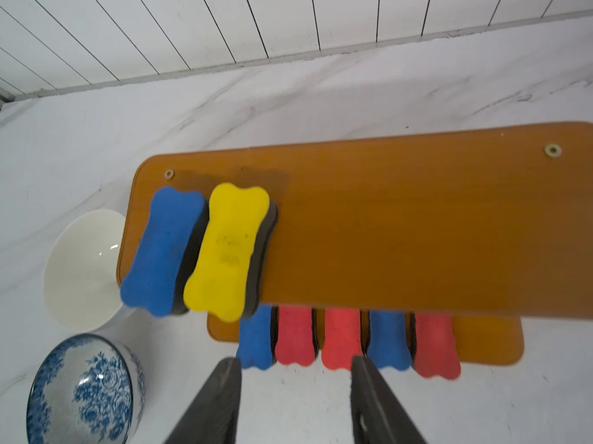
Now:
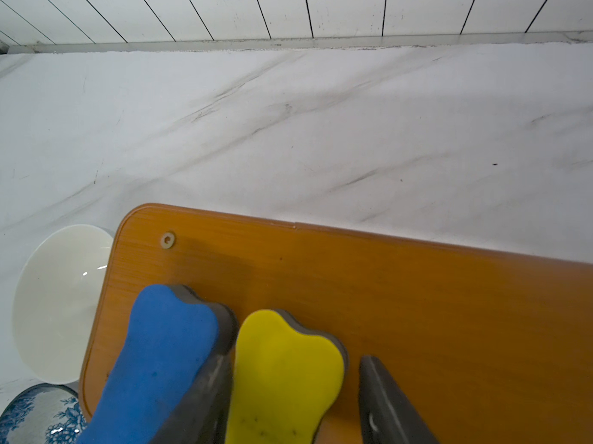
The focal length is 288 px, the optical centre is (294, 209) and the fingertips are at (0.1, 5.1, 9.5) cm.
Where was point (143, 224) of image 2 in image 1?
[152, 168]
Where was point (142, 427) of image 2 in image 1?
[164, 263]
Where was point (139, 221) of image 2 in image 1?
[148, 167]
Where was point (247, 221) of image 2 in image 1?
[218, 155]
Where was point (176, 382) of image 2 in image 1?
[182, 233]
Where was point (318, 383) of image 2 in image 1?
[256, 208]
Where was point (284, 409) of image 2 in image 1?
[239, 227]
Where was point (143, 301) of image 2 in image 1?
[158, 198]
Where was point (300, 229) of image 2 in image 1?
[251, 150]
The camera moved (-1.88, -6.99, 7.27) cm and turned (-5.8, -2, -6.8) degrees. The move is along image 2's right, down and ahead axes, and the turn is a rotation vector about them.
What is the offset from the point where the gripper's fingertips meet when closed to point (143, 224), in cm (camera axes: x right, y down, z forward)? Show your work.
Same point in image 1: (152, 168)
Lens distortion: small
Corrected for the turn = (152, 168) rotated by (5.8, 2, 6.8) degrees = (169, 122)
Disparity in y = 122 − 224 = -102 px
Pixels from centre = 122 − 209 = -87 px
Depth = (focal length × move down − pixels from centre × move ahead) / disparity = (288 × (-6.99) − (-87) × 7.27) / (-102) = (-2013.12 − (-632.49)) / (-102) = -1380.63 / (-102) = 13.5 cm
Right of the camera = (x − centre x) × depth / focal length = (143 − 294) × 13.5 / 288 = -7.1 cm
Down from the camera = (y − centre y) × depth / focal length = (224 − 209) × 13.5 / 288 = 0.7 cm
Offset = (right, down, depth) − fingertips = (-7.1, 0.7, 13.5) − (0.1, 5.1, 9.5) = (-7.2, -4.4, 4.0) cm
Between the fingers? no
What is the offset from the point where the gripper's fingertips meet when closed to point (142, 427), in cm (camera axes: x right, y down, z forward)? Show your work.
Same point in image 1: (164, 263)
Lens distortion: small
Corrected for the turn = (164, 263) rotated by (5.8, 2, 6.8) degrees = (174, 218)
Disparity in y = 218 − 427 = -209 px
Pixels from centre = 218 − 209 = 9 px
Depth = (focal length × move down − pixels from centre × move ahead) / disparity = (288 × (-6.99) − 9 × 7.27) / (-209) = (-2013.12 − 65.43) / (-209) = -2078.55 / (-209) = 9.9 cm
Right of the camera ≈ -5.2 cm
Down from the camera ≈ 7.1 cm
Offset = (right, down, depth) − fingertips = (-5.2, 7.1, 9.9) − (0.1, 5.1, 9.5) = (-5.3, 2.0, 0.4) cm
Between the fingers? no
